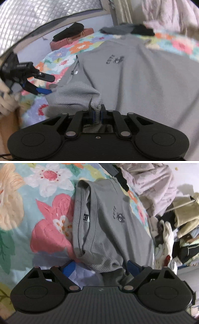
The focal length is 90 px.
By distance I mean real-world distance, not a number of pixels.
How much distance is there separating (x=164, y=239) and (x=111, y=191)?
2.161ft

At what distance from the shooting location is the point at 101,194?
0.882 feet

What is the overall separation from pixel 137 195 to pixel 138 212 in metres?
0.444

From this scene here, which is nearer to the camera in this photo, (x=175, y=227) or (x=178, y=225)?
(x=178, y=225)

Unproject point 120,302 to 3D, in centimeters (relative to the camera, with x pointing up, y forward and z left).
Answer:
(-3.9, 4.7, -1.2)

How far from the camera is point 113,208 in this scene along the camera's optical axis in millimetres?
322

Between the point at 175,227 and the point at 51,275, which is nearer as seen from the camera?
the point at 51,275

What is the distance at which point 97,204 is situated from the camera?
0.784ft

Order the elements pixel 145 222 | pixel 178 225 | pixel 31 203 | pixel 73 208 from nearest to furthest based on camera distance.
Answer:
1. pixel 31 203
2. pixel 73 208
3. pixel 145 222
4. pixel 178 225

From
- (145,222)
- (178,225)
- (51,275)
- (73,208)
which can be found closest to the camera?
(51,275)

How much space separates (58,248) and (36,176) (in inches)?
7.18

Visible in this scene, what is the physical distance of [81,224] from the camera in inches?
7.64

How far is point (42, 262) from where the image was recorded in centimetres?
12.2

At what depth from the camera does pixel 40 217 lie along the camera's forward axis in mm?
121

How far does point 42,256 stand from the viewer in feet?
0.404

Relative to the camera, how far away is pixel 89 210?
22.1 centimetres

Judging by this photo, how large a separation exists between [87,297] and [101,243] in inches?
6.94

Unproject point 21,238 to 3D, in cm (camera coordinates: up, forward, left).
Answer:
(0.2, 10.4, 12.3)

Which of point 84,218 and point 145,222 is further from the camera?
point 145,222

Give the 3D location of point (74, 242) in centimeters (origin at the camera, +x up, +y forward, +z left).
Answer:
(-0.5, 16.6, 4.8)

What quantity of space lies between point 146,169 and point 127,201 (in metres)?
0.709

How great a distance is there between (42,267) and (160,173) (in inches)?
48.72

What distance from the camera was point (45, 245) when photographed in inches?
4.92
